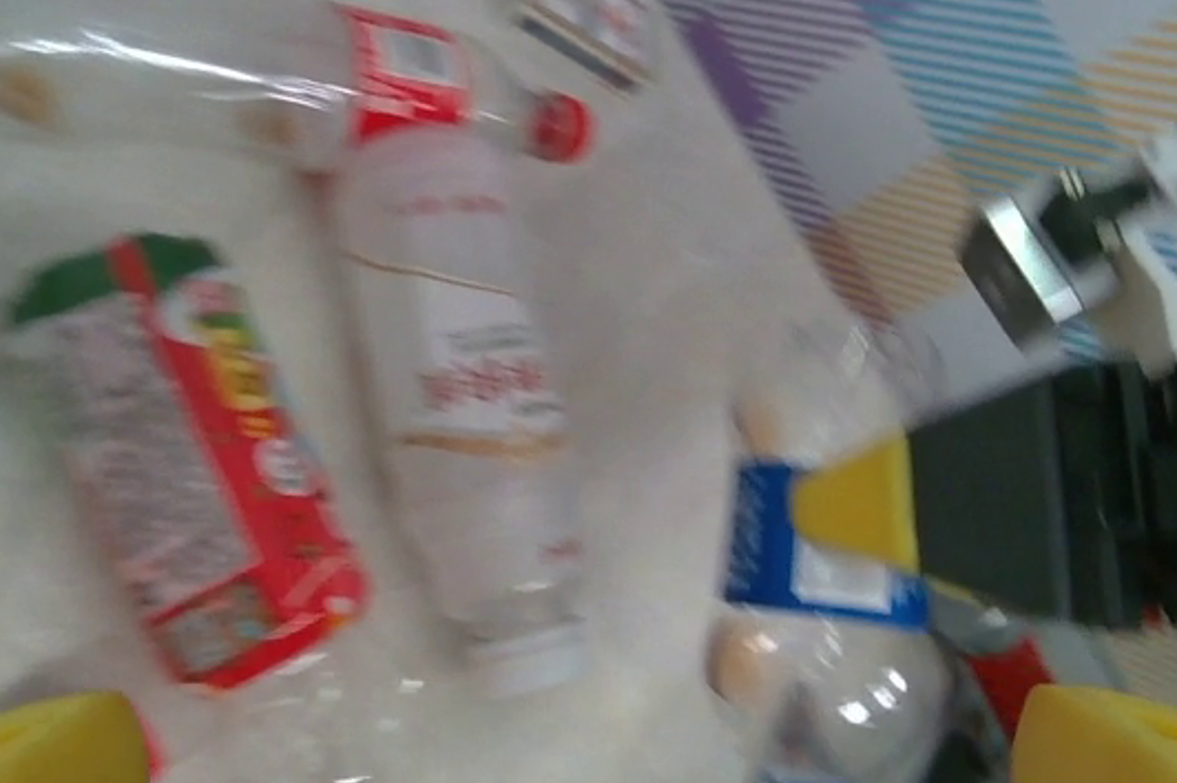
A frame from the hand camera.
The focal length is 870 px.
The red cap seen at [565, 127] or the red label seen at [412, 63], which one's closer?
The red label.
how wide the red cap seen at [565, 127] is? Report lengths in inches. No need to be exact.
1 in.
